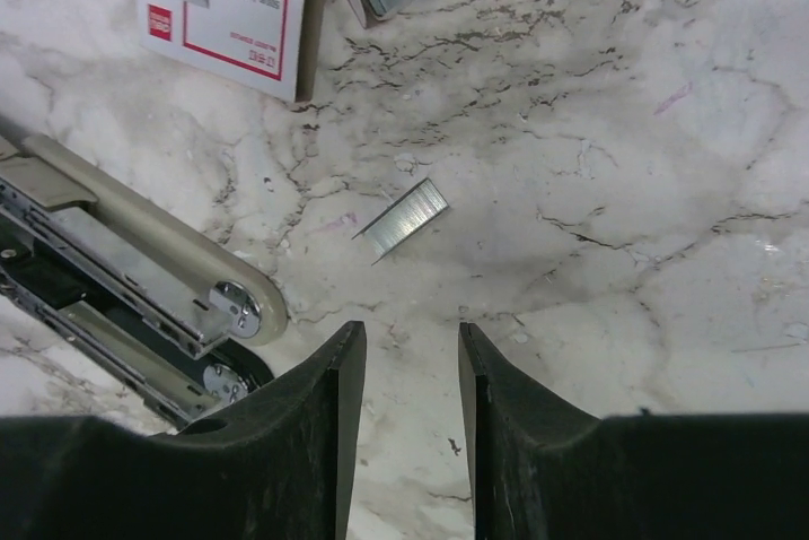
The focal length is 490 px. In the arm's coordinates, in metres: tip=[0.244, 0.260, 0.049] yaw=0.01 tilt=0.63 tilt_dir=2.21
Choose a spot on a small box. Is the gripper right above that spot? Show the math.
Small box: pixel (244, 37)
Going straight down, the gripper lands at: (456, 290)
Gap right in the picture ~ -0.069 m
Gap up in the picture ~ 0.086 m
Picture right, in the arm's axes = (cos(yaw), sin(yaw)) = (cos(0.01), sin(0.01)) = (1.000, 0.010)
Picture up, in the arm's axes = (-sin(yaw), cos(yaw)) = (-0.010, 1.000)
Move = gap right * picture right + gap up * picture up = -0.069 * (1.000, 0.010) + 0.086 * (-0.010, 1.000) = (-0.070, 0.085) m
New position = tip + move = (0.244, 0.260) + (-0.070, 0.085) = (0.174, 0.345) m
Length of the move = sqrt((-0.070)**2 + 0.085**2) = 0.110 m
Lined up (within 0.02 m)? 0.110 >= 0.02, so no
